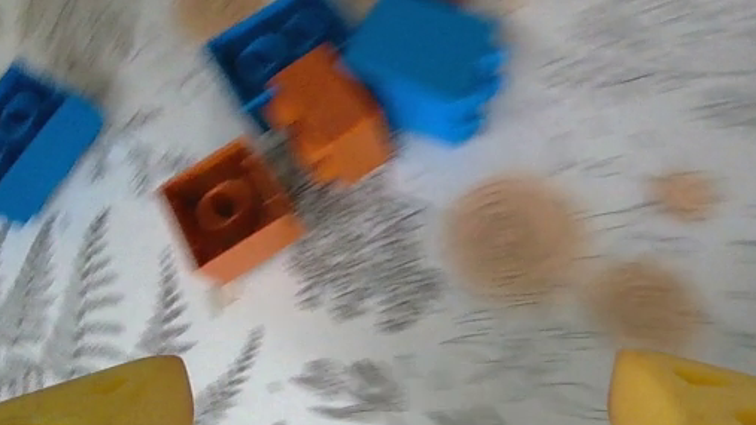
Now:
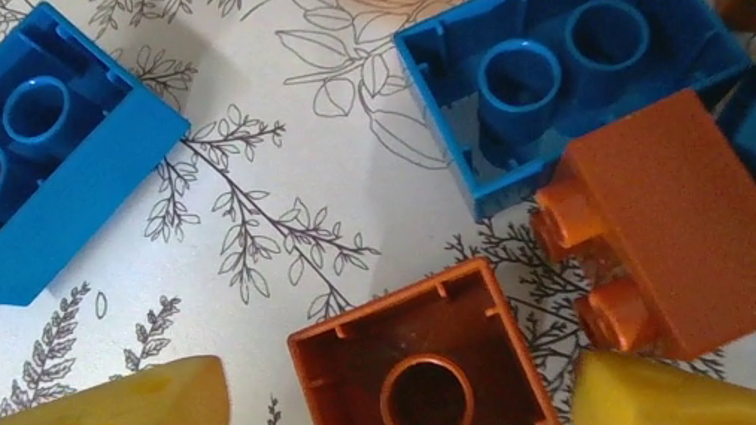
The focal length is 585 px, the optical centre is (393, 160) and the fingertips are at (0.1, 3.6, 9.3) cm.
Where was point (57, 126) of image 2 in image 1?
[28, 124]
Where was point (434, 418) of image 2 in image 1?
[228, 212]
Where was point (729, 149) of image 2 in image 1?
[342, 61]
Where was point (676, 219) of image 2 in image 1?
[320, 93]
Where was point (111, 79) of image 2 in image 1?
[55, 96]
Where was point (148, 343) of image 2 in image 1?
[96, 231]
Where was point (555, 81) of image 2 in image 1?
[277, 52]
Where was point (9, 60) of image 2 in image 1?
out of view
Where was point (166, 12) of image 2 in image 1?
[88, 61]
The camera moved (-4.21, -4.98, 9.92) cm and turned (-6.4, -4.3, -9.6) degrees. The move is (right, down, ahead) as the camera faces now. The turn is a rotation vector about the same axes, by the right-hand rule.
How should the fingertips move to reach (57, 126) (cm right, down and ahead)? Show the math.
In image 1: (28, 124)
Lens distortion: small
Without the rotation = (28, 124) rotated by (6.4, 4.3, 9.6) degrees = (96, 5)
Parallax in y = 5 − 126 = -121 px
Pixels from centre = 5 − 160 = -155 px
Depth = (focal length × move down − pixels from centre × move ahead) ÷ parallax = (585 × (-4.98) − (-155) × 9.92) ÷ (-121) = (-2913.3 − (-1537.6)) ÷ (-121) = -1375.7 ÷ (-121) = 11.4 cm
Right of the camera = (x − centre x) × depth ÷ focal length = (57 − 393) × 11.4 ÷ 585 = -6.5 cm
Down from the camera = (y − centre y) × depth ÷ focal length = (126 − 160) × 11.4 ÷ 585 = -0.7 cm
Offset = (right, down, depth) − fingertips = (-6.5, -0.7, 11.4) − (0.1, 3.6, 9.3) = (-6.6, -4.3, 2.1) cm
Between the fingers? no
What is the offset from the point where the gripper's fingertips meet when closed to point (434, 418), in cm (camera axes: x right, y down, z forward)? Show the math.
In image 1: (228, 212)
Lens distortion: small
Without the rotation = (228, 212) rotated by (6.4, 4.3, 9.6) degrees = (274, 122)
Parallax in y = 122 − 418 = -296 px
Pixels from centre = 122 − 160 = -38 px
Depth = (focal length × move down − pixels from centre × move ahead) ÷ parallax = (585 × (-4.98) − (-38) × 9.92) ÷ (-296) = (-2913.3 − (-376.96)) ÷ (-296) = -2536.34 ÷ (-296) = 8.6 cm
Right of the camera = (x − centre x) × depth ÷ focal length = (434 − 393) × 8.6 ÷ 585 = 0.6 cm
Down from the camera = (y − centre y) × depth ÷ focal length = (418 − 160) × 8.6 ÷ 585 = 3.8 cm
Offset = (right, down, depth) − fingertips = (0.6, 3.8, 8.6) − (0.1, 3.6, 9.3) = (0.5, 0.2, -0.7) cm
Between the fingers? yes
